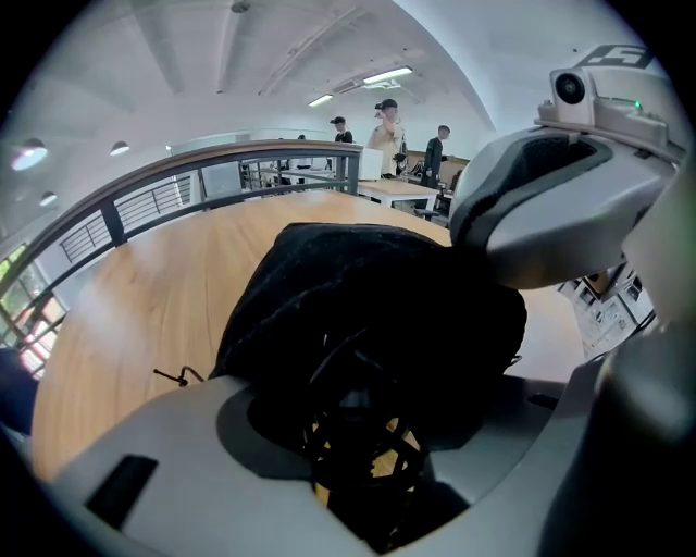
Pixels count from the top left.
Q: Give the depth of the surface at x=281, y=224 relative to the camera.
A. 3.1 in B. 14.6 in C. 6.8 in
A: B
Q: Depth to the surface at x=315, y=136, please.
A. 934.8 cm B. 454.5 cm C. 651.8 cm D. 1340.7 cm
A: B
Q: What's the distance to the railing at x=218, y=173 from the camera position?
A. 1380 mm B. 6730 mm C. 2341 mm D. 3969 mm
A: D
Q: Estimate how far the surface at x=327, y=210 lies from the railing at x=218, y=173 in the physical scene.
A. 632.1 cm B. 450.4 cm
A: A
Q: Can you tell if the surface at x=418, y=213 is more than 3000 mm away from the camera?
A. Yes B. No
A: B
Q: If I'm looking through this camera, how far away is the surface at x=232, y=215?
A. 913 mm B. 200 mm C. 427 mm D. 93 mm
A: C
